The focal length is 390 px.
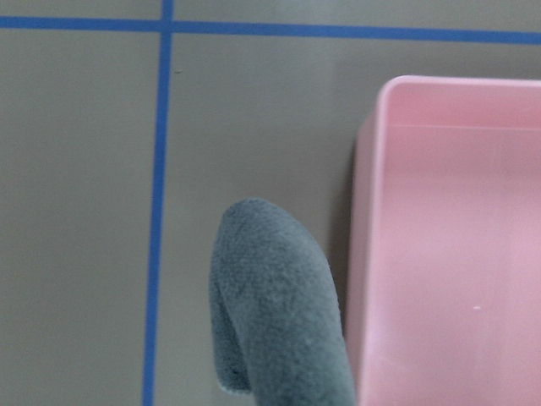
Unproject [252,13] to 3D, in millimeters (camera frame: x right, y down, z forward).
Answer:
(-16, -157, 327)

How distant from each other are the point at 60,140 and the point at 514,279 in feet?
1.317

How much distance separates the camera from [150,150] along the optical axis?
33.1 centimetres

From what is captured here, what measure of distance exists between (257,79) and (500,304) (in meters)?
0.280

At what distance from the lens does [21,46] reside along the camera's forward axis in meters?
0.328

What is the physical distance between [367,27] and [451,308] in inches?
9.72

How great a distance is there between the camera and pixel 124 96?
0.330m

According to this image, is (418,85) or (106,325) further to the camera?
(106,325)

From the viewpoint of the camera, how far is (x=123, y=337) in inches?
13.25

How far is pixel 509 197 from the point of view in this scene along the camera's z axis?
0.328 metres

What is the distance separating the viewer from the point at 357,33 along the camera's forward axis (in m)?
0.328

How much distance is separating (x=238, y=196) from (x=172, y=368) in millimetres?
159

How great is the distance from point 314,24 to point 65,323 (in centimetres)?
33.1

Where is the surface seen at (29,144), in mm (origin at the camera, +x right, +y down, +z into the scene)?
(-206, -49, 331)

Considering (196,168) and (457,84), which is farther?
(196,168)

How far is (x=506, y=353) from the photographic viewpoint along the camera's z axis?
0.331m

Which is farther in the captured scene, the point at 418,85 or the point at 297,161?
the point at 297,161

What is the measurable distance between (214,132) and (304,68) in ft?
0.305

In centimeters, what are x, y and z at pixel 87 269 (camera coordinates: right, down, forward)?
(-15.8, 5.8, 33.5)

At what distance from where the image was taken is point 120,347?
0.337 meters

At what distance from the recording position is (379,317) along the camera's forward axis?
331 mm
